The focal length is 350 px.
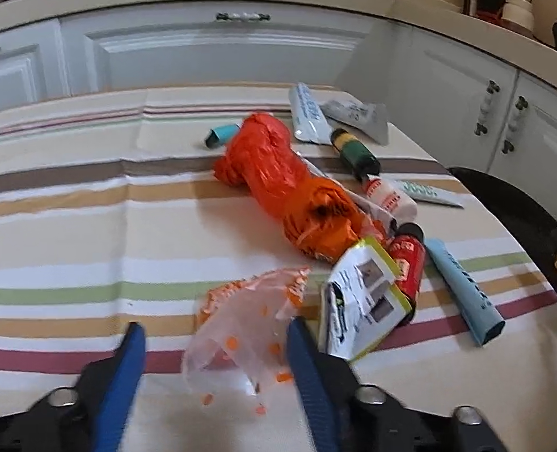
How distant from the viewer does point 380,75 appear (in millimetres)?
875

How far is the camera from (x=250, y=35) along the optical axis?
2.322 feet

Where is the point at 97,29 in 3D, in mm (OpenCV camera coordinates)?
(-358, -426, 573)

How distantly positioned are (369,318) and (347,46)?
2.725 feet

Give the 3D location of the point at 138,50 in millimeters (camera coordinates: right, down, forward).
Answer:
(-287, -388, 641)

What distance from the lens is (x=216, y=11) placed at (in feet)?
2.11

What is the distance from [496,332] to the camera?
0.15m

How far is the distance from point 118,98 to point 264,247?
0.33 metres

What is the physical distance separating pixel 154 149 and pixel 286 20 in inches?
23.75

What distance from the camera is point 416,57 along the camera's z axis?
2.499ft

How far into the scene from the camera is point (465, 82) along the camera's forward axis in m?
0.64

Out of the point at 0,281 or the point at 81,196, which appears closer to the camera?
the point at 0,281

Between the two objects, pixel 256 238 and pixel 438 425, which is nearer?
pixel 438 425

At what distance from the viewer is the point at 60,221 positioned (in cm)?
19.8

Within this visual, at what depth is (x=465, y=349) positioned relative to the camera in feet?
0.52

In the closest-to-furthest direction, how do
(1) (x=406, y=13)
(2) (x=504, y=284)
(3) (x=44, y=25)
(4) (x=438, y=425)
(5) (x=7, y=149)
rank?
1. (4) (x=438, y=425)
2. (2) (x=504, y=284)
3. (5) (x=7, y=149)
4. (3) (x=44, y=25)
5. (1) (x=406, y=13)

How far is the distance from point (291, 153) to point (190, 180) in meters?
0.08
